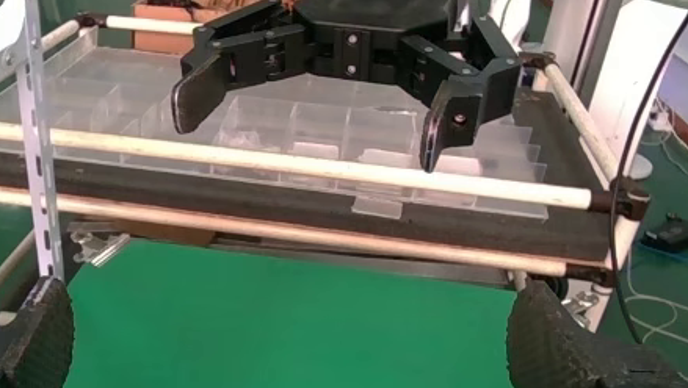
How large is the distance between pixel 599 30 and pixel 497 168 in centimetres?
100.0

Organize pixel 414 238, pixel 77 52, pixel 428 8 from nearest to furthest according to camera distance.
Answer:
pixel 428 8, pixel 414 238, pixel 77 52

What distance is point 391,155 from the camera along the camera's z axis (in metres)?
1.130

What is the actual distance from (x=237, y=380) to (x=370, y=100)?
0.797m

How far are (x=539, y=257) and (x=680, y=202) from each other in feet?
7.075

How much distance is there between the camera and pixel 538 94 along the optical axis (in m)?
1.456

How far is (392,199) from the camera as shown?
3.458ft

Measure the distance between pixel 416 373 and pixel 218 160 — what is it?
467 mm

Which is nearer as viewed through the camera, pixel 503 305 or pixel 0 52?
pixel 0 52

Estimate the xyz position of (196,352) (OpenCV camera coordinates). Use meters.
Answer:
(-0.151, 0.163, 0.678)

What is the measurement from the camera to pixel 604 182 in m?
1.084

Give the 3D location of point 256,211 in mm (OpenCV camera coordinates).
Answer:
(-133, 28, 1020)

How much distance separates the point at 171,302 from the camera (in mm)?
743

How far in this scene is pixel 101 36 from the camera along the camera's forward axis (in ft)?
5.441

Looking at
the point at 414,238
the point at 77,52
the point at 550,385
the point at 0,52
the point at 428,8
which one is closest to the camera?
the point at 550,385

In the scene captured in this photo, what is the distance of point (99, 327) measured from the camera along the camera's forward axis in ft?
2.255

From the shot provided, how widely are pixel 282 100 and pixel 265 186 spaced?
0.291 m

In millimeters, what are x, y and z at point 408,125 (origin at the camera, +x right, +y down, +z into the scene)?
(110, -119, 1260)

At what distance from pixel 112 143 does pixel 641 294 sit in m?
1.847

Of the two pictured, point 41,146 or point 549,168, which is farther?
point 549,168

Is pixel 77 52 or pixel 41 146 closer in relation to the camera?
pixel 41 146

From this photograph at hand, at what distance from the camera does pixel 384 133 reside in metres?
1.209

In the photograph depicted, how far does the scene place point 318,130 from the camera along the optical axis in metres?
1.204
